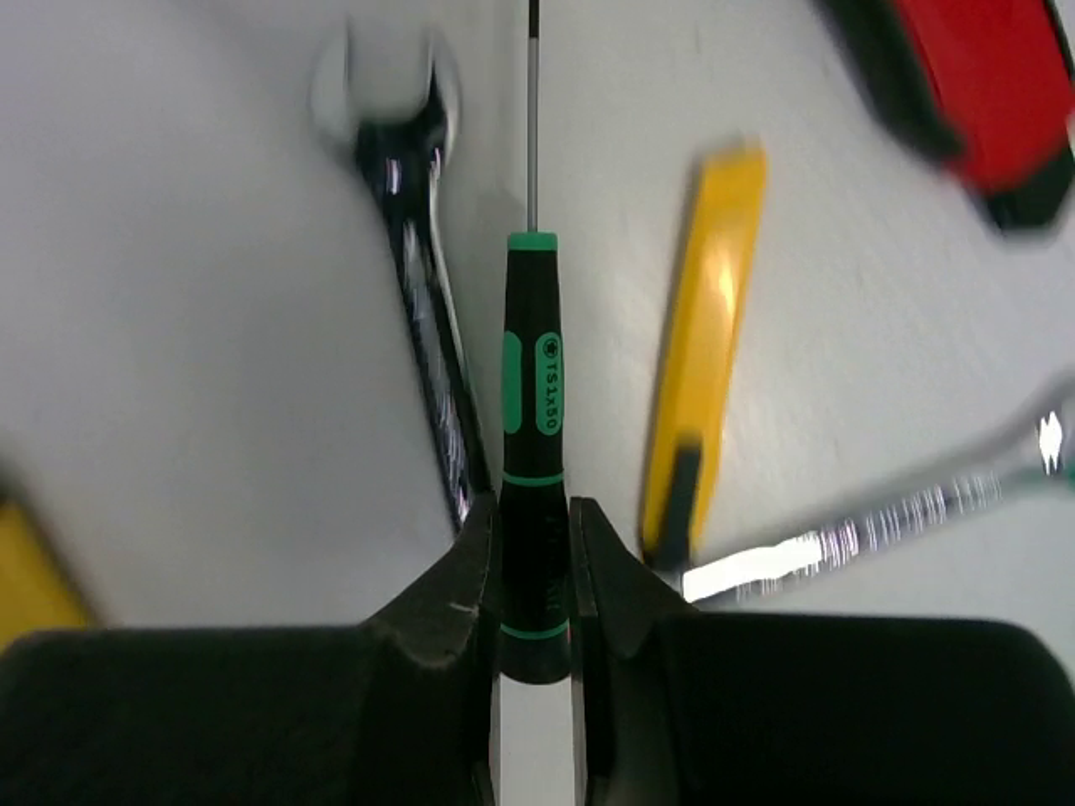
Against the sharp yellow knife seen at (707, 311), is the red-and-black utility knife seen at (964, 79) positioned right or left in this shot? right
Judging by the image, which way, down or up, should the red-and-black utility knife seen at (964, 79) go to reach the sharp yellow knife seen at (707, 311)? down
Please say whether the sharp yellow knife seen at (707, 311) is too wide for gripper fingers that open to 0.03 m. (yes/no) no
